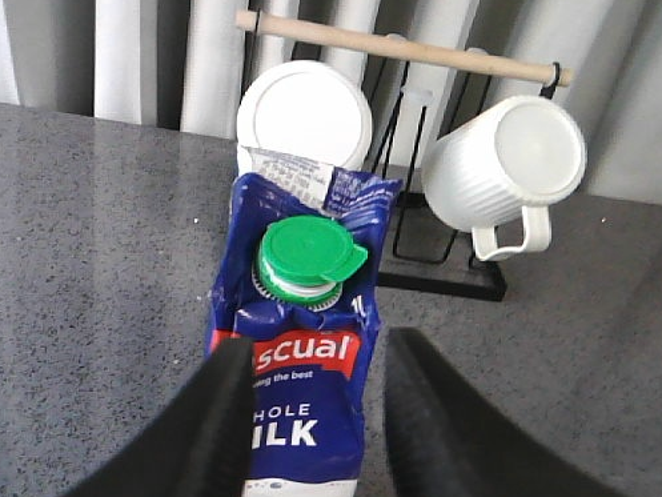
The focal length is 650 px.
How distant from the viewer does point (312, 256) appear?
208 mm

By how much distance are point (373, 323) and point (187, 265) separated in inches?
11.77

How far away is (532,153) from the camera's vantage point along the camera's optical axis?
418 mm

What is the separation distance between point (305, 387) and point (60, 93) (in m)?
0.52

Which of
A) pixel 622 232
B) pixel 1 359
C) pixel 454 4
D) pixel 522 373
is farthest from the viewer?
pixel 622 232

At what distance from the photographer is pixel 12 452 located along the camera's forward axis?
1.148 feet

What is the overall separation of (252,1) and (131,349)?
0.32 metres

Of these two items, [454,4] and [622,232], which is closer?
[454,4]

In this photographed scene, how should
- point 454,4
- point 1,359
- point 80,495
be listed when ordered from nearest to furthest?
point 80,495 < point 1,359 < point 454,4

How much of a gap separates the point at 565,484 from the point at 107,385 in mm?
360

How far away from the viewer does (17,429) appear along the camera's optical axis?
36.0 centimetres

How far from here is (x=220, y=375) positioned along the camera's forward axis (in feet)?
0.33

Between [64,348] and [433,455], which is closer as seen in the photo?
[433,455]

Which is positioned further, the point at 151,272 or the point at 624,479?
the point at 151,272

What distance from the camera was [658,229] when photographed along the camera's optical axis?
65.5cm

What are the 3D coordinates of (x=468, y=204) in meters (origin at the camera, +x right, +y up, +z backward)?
(0.096, 0.031, -0.453)

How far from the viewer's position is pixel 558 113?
426 mm

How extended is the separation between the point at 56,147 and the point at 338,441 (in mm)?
446

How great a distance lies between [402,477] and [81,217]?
1.499 ft

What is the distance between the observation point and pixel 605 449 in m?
0.42

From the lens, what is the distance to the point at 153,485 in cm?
7.2

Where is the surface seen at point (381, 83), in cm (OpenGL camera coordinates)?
(4.8, 15.7, -61.1)

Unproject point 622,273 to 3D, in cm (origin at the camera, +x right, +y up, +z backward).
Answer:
(25.9, -2.2, -58.4)
